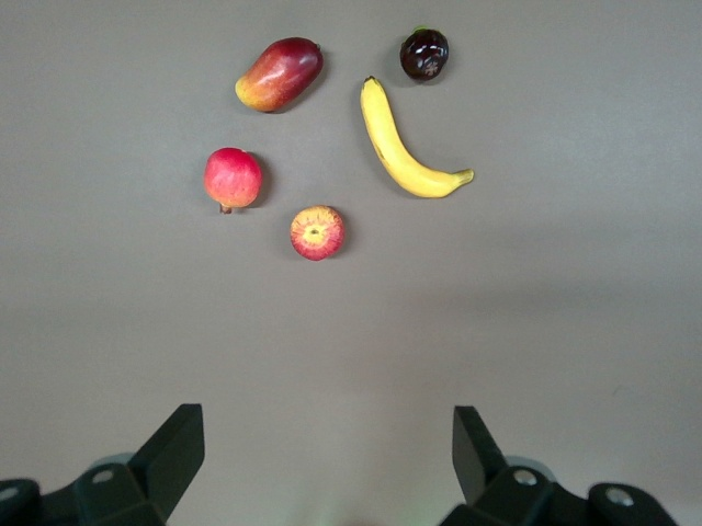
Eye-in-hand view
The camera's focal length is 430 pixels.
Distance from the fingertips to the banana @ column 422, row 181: 44.5 cm.
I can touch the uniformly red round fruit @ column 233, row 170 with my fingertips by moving 14.5 cm left, 15.3 cm up and 39.2 cm forward.
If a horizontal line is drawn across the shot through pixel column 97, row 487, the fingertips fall above it.
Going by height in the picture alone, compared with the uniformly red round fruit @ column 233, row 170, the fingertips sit lower.
